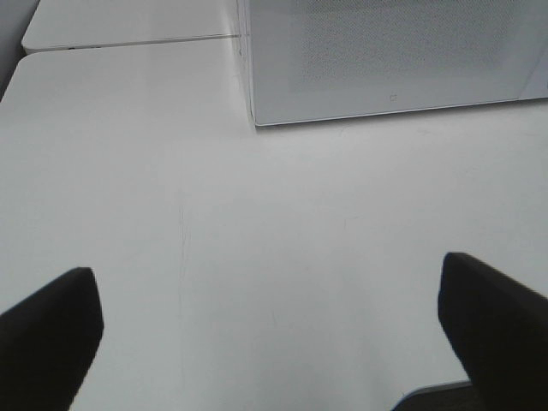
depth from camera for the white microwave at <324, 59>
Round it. roughly 45 centimeters
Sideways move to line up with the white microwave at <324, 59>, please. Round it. 6 centimeters to the right
